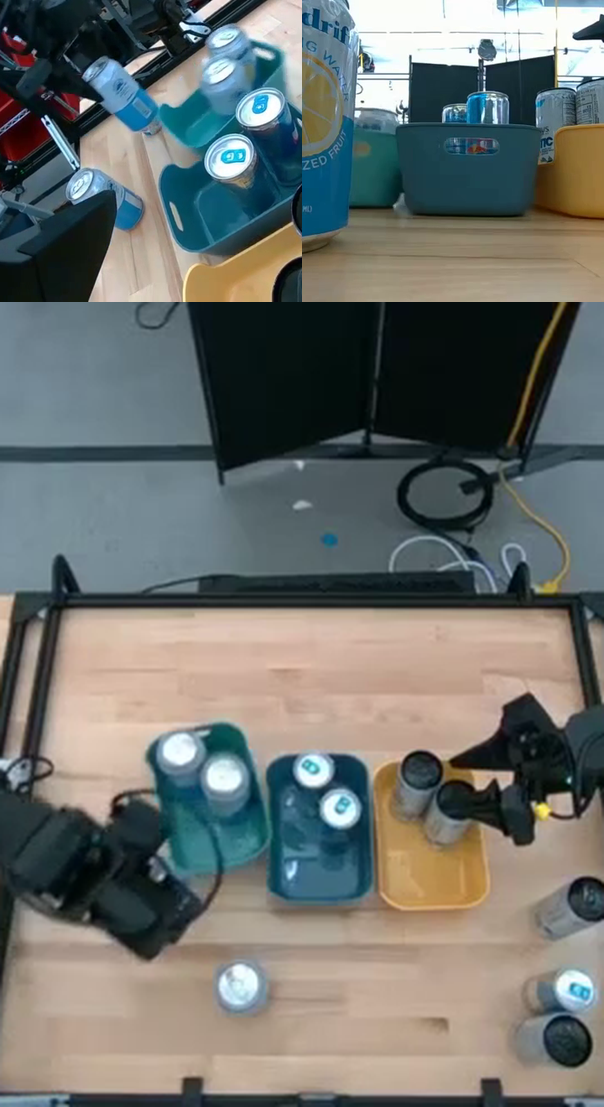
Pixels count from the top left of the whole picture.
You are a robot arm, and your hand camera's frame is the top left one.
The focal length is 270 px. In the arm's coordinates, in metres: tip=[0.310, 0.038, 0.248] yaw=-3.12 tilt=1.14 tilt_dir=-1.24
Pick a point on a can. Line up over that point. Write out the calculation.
Can: pixel (119, 95)
Where the gripper would land: (283, 262)
Offset right in the image ≈ -0.179 m
Offset up in the image ≈ 0.269 m
Image right, in the arm's axes = (cos(yaw), sin(yaw)) = (cos(-3.12), sin(-3.12)) = (-1.000, -0.022)
Image up, in the arm's axes = (-sin(yaw), cos(yaw)) = (0.022, -1.000)
Move = offset right × image right + offset up × image up = -0.179 × (-1.000, -0.022) + 0.269 × (0.022, -1.000) = (0.185, -0.265) m
New position = tip + move = (0.310, 0.038) + (0.185, -0.265) = (0.495, -0.227) m
Length of the move = √(0.185² + (-0.265)²) = 0.323 m
Lined up before the move (within 0.02 m)? 0.323 ≥ 0.02, so no
